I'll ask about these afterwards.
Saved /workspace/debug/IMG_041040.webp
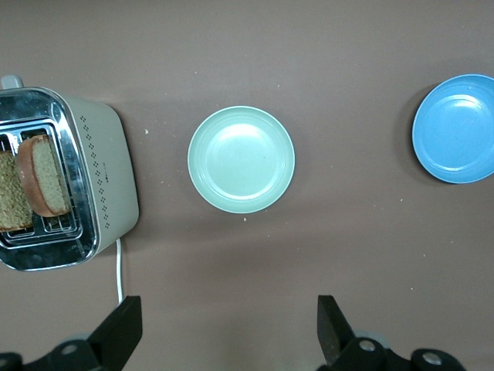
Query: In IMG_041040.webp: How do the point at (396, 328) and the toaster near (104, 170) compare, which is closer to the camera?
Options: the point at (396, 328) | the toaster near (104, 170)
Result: the toaster near (104, 170)
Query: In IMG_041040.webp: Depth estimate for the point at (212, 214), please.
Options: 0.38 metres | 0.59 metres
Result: 0.59 metres
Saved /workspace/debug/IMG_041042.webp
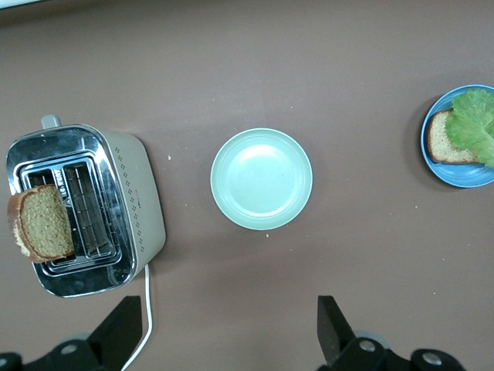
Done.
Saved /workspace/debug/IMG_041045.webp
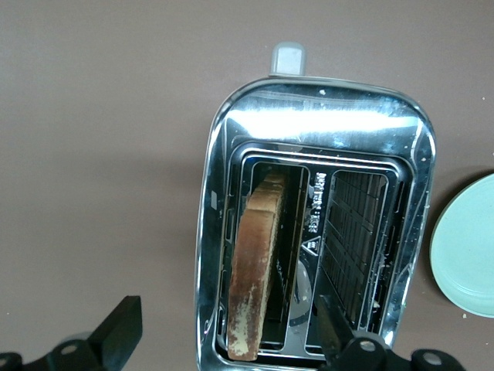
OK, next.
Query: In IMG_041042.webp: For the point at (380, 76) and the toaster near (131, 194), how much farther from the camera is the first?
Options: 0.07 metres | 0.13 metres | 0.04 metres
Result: 0.13 metres
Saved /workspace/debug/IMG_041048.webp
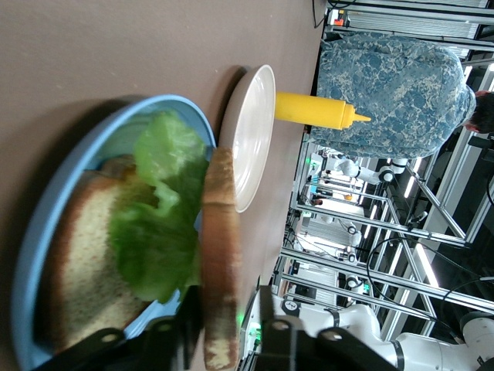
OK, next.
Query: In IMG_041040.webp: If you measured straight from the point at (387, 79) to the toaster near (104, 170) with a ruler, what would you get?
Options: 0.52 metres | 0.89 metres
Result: 0.52 metres
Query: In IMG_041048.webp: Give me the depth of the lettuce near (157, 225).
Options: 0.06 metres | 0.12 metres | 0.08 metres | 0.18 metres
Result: 0.18 metres
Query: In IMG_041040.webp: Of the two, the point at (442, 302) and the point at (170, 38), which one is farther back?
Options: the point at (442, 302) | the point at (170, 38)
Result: the point at (442, 302)
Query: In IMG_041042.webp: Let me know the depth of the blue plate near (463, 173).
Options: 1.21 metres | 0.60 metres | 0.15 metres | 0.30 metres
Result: 0.60 metres
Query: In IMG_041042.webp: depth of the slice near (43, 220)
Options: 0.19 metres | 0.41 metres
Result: 0.41 metres
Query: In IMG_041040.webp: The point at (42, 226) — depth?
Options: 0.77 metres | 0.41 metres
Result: 0.41 metres
